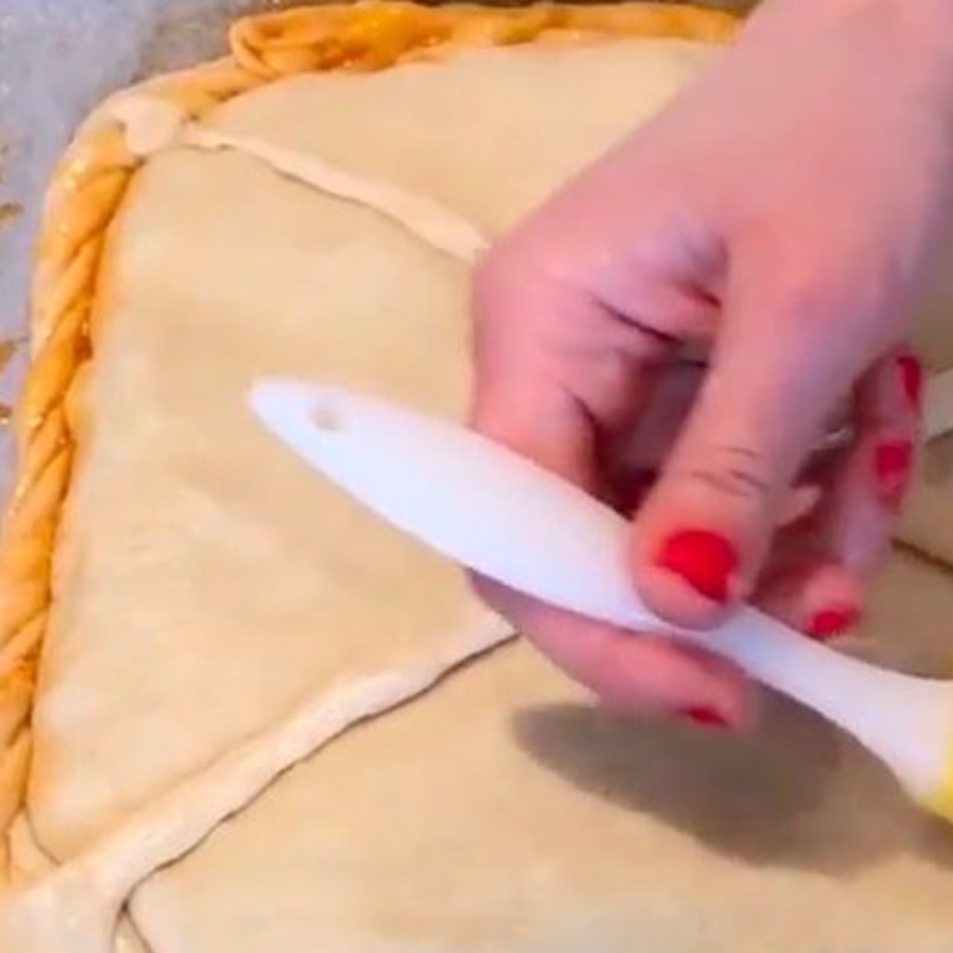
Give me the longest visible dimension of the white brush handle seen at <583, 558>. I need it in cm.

Roughly 13.1 centimetres at its longest.

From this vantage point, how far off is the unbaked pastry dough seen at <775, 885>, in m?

The unbaked pastry dough seen at <775, 885> sits about 0.715 metres away.

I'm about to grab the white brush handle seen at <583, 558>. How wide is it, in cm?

1.8 centimetres

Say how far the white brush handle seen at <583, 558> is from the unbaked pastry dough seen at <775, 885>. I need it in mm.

About 107 millimetres apart.

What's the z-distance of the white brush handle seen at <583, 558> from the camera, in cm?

63.1 centimetres, roughly.

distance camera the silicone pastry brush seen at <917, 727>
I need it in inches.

That's 26.8 inches.

